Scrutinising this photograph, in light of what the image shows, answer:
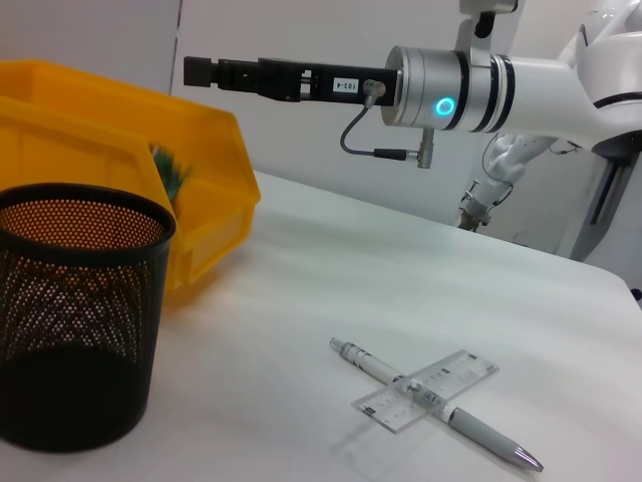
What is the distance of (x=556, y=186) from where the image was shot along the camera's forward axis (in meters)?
2.35

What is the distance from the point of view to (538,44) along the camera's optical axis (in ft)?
7.59

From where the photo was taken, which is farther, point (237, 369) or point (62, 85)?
point (62, 85)

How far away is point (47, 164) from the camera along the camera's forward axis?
385mm

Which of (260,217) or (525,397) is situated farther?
(260,217)

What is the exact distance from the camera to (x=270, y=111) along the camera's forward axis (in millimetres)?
783

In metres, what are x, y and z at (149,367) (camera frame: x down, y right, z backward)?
(0.063, -0.083, -0.312)

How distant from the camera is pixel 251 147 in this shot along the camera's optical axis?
803 mm

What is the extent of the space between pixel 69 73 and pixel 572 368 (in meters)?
0.46

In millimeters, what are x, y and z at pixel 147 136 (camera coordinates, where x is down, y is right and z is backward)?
(-87, -134, -496)

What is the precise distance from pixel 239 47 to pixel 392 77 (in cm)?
37.9

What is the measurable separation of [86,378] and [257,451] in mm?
94

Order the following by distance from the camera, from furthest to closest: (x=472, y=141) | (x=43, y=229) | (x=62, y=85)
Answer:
(x=472, y=141) > (x=62, y=85) > (x=43, y=229)

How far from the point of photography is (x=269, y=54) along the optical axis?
759mm

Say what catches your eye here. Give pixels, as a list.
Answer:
- bin (211,216)

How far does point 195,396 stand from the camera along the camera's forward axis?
0.34 m

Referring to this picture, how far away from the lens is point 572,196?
7.687ft

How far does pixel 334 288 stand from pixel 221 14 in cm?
42.1
